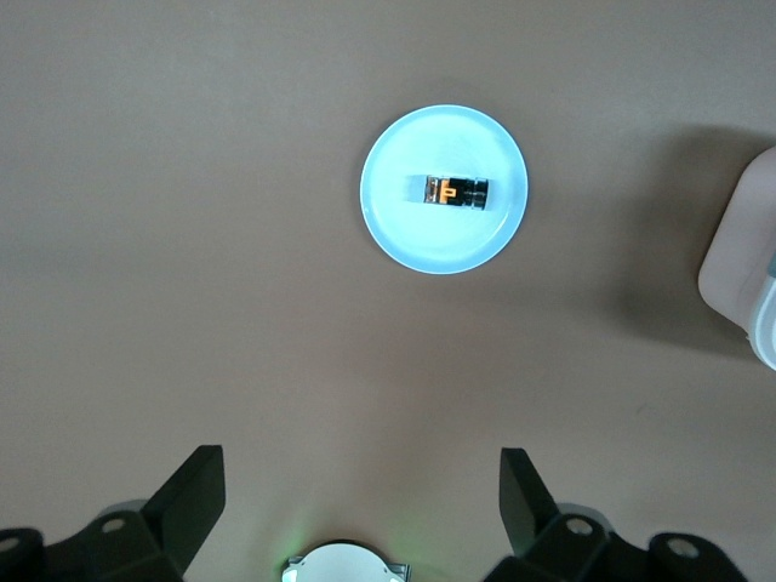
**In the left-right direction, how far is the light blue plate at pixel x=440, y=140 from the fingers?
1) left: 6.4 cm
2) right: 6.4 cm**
2

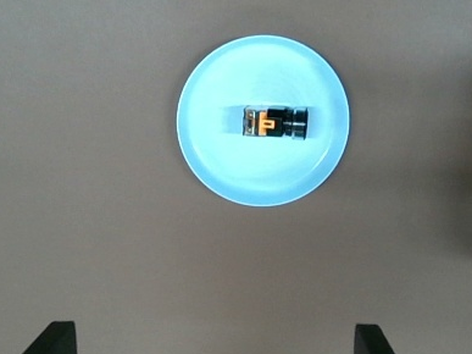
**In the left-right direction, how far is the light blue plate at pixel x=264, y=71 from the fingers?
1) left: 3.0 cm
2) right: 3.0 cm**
2

